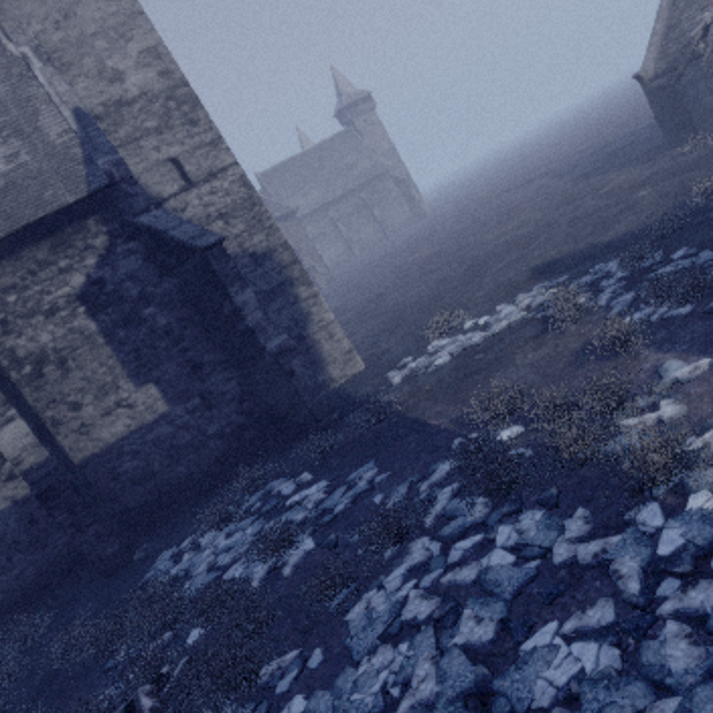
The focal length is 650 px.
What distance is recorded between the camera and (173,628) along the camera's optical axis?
9931 millimetres

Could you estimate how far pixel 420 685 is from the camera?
5.64m

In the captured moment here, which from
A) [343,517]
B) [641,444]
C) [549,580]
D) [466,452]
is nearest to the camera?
[549,580]

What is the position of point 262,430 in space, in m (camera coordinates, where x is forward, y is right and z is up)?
(16.14, -2.09, -1.75)

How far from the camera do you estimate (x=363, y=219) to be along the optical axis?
245ft

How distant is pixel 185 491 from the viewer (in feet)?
52.0

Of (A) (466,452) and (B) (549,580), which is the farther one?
(A) (466,452)

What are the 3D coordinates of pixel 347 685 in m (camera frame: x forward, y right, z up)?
(6.28, -0.03, -3.11)

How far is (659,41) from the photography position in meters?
23.5

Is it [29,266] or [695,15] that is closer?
[29,266]

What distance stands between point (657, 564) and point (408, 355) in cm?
1252

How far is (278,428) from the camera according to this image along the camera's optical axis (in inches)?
631

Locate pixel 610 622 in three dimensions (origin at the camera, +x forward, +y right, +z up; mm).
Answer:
(4917, 2044, -2126)

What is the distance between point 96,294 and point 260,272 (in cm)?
441

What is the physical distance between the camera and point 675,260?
1203 centimetres

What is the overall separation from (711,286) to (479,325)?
707 centimetres

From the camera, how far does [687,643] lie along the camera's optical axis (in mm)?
4283

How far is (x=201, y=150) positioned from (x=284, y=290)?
413 centimetres

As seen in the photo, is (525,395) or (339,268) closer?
(525,395)

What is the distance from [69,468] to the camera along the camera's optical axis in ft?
48.7

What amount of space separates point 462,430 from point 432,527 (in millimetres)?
2623

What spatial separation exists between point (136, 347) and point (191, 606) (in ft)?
22.1

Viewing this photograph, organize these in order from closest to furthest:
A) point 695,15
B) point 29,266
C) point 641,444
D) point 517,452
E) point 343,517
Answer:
1. point 641,444
2. point 517,452
3. point 343,517
4. point 29,266
5. point 695,15
